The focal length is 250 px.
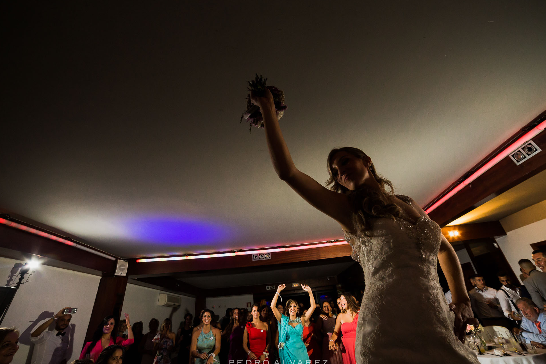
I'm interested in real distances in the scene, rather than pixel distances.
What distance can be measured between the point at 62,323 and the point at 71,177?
3312mm

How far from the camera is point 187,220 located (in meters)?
4.37

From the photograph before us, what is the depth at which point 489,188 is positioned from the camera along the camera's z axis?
342 centimetres

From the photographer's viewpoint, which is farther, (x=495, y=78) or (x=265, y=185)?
(x=265, y=185)

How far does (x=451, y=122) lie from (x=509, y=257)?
15.7 feet

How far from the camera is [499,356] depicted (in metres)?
2.63

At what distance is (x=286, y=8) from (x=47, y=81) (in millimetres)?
1856

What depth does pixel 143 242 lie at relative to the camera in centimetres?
522

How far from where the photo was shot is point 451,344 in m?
0.68

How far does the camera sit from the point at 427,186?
4074 mm

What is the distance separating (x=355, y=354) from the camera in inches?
29.5

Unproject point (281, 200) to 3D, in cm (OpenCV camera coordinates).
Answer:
(15, 29, 402)

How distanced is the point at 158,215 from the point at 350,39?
12.1ft

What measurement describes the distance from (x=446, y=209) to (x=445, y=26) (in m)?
3.50

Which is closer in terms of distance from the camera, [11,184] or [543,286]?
[11,184]

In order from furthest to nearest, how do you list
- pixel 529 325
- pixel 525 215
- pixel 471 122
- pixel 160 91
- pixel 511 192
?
pixel 525 215 > pixel 511 192 > pixel 529 325 > pixel 471 122 > pixel 160 91

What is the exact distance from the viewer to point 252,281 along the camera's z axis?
33.2 ft

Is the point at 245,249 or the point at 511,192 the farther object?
the point at 245,249

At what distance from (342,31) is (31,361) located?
21.1 feet

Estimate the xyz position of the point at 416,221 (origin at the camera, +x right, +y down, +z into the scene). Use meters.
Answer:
(0.55, 0.15, 0.95)

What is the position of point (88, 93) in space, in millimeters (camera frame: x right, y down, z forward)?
(-1481, -708, 2063)

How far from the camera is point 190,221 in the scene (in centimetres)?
443

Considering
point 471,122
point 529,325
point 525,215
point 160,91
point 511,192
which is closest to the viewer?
point 160,91
